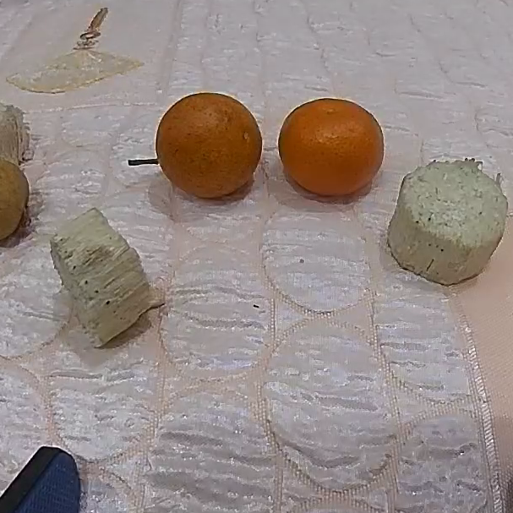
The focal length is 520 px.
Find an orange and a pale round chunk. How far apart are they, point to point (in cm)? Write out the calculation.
Orange: pixel (330, 146), depth ~ 14.9 cm
Pale round chunk: pixel (447, 226), depth ~ 13.2 cm
Difference across the image ~ 4.0 cm
Depth difference = 14.9 - 13.2 = 1.7 cm
Distance = sqrt(difference across the image**2 + depth difference**2) = sqrt(4.0**2 + 1.7**2) = 4.3 cm
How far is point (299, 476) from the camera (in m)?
0.111
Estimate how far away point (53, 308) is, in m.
0.139
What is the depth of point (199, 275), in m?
0.145
